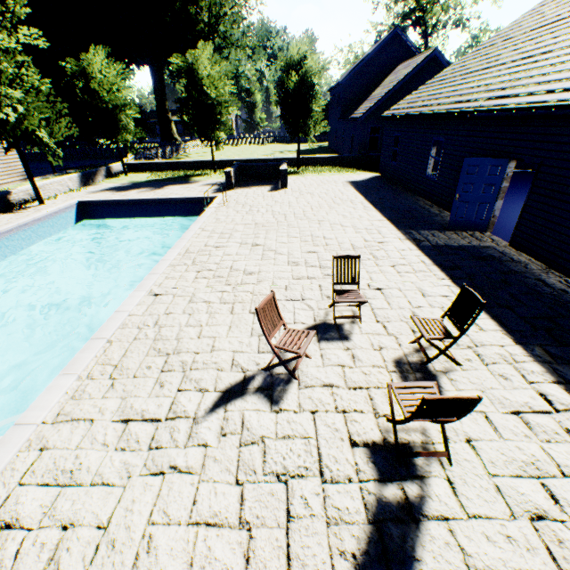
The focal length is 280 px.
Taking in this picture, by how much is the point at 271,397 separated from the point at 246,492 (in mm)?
1186

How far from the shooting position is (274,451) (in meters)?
3.29

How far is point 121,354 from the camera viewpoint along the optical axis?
4.80 metres

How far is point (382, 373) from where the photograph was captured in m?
4.26

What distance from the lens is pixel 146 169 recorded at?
78.6 ft

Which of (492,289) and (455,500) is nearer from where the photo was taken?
(455,500)

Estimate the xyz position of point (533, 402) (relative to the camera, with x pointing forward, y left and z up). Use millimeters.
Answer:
(3762, -3286, -1546)

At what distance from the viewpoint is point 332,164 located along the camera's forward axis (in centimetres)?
2377

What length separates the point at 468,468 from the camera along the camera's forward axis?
307 cm

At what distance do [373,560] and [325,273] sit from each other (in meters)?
5.34

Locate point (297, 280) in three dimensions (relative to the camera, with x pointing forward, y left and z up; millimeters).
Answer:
(6809, -287, 96)

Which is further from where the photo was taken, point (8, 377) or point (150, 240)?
point (150, 240)

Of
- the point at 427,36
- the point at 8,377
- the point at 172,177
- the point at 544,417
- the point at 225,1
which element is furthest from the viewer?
the point at 427,36

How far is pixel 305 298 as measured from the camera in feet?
20.1

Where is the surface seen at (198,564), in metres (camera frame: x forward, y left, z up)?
(2.47, 0.75, -2.42)

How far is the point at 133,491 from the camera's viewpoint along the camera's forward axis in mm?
2984

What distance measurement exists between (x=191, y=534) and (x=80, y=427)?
2054 mm

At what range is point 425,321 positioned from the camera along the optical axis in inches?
176

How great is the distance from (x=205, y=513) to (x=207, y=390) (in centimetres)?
152

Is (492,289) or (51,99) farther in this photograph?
(51,99)

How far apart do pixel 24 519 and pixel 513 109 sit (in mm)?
12231

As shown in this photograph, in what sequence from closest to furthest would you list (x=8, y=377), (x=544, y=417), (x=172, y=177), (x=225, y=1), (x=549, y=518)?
(x=549, y=518) → (x=544, y=417) → (x=8, y=377) → (x=172, y=177) → (x=225, y=1)

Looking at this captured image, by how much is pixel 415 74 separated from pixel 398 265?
76.3ft
